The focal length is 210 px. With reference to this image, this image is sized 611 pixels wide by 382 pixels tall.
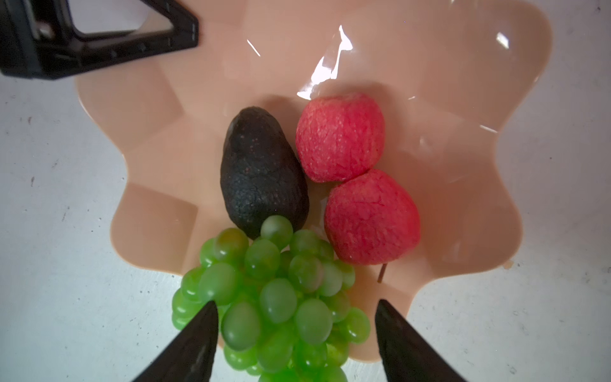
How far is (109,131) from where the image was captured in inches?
5.72

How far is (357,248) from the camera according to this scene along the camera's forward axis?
0.416 feet

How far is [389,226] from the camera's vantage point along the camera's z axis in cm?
11.9

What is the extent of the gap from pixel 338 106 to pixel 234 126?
69 millimetres

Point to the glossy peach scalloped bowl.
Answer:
(430, 82)

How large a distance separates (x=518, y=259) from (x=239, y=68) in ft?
0.843

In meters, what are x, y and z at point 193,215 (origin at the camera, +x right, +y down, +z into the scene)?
(-0.082, 0.020, 0.173)

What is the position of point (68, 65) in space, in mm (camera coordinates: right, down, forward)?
(-120, -61, 113)

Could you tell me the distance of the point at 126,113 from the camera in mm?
149

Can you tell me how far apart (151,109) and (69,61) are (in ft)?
0.156

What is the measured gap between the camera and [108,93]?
0.460 ft

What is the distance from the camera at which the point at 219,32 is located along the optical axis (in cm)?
15.6

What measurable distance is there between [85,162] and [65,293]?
0.456 ft

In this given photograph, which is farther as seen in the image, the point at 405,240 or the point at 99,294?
the point at 99,294

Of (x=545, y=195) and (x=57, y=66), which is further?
(x=545, y=195)

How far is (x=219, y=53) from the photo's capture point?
16.3cm

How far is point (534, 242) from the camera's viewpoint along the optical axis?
16.2 cm

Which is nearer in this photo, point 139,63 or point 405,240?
point 405,240
